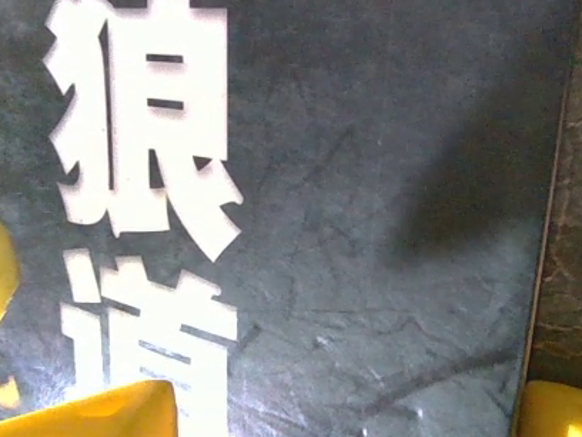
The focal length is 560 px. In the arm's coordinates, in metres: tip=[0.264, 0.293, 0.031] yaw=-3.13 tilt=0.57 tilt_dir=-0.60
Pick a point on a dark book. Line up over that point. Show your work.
Dark book: at (247, 96)
Spot straight below the gripper: (374, 383)
Error right in the picture ≈ -0.025 m
Error up in the picture ≈ 0.052 m
Picture right, in the arm's axes = (cos(yaw), sin(yaw)) = (cos(-3.13), sin(-3.13)) = (-1.000, -0.012)
Picture up, in the arm's axes = (-sin(yaw), cos(yaw)) = (0.012, -1.000)
Move = error right · picture right + error up · picture up = -0.025 · (-1.000, -0.012) + 0.052 · (0.012, -1.000) = (0.026, -0.052) m
Goal = tip + move = (0.264, 0.293) + (0.026, -0.052) = (0.290, 0.241) m
Length of the move = √(0.026² + (-0.052)²) = 0.058 m
Lined up before moving (within 0.02 m)? 0.058 ≥ 0.02, so no
